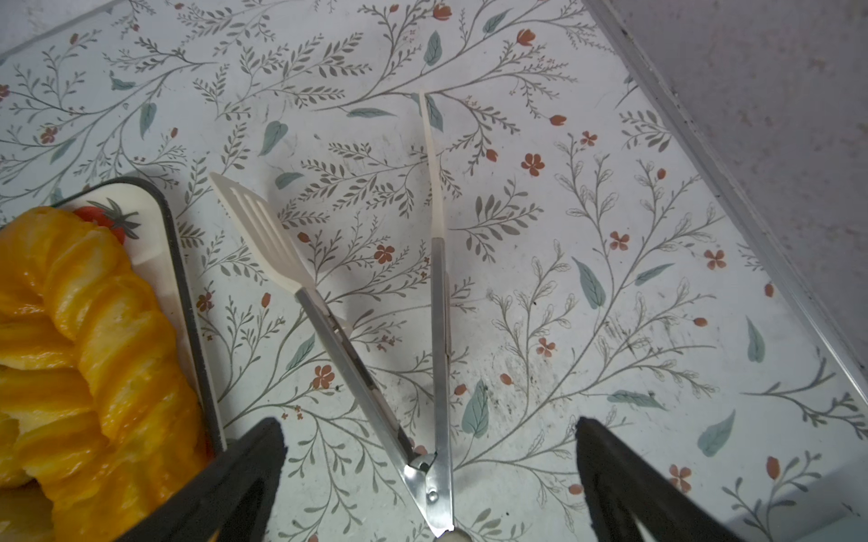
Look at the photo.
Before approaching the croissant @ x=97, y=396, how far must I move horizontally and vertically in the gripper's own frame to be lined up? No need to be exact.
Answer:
Left by 20 cm, then down by 6 cm
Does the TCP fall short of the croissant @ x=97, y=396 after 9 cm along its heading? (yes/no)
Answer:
No
